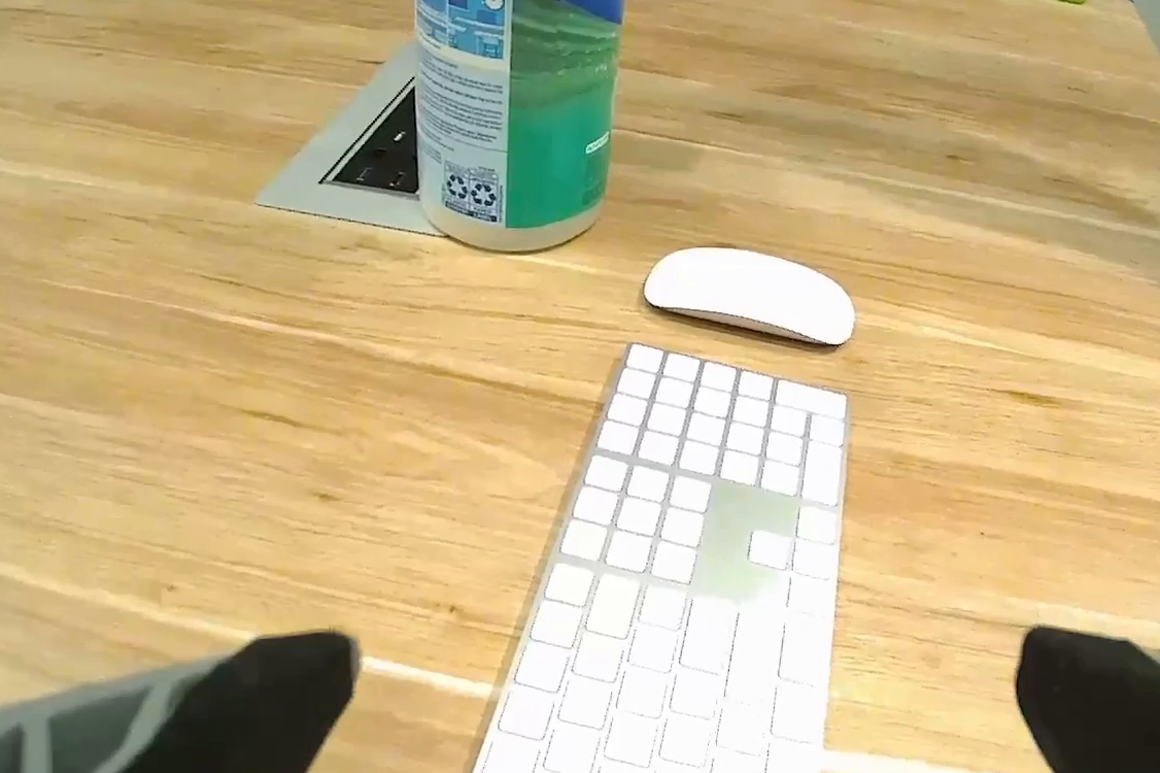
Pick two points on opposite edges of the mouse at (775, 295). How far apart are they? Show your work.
Real span ≈ 11.2 cm
Endpoints: (652, 268), (854, 313)
Span in pixels = sqrt((854 - 652)^2 + (313 - 268)^2) = 207 px
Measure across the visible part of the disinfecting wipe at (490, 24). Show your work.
Real span ≈ 10.0 cm
Endpoints: (416, 24), (620, 24)
Span in pixels = 620 - 416 = 204 px
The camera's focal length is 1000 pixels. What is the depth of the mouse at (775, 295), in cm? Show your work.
Distance = focal length * real span / span in pixels = 1000 * 11.2 / 207 = 54.1 cm
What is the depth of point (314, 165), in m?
0.61
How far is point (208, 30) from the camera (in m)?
0.74
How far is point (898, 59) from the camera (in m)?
0.84
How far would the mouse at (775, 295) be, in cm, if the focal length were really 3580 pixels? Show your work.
Distance = focal length * real span / span in pixels = 3580 * 11.2 / 207 = 193.7 cm
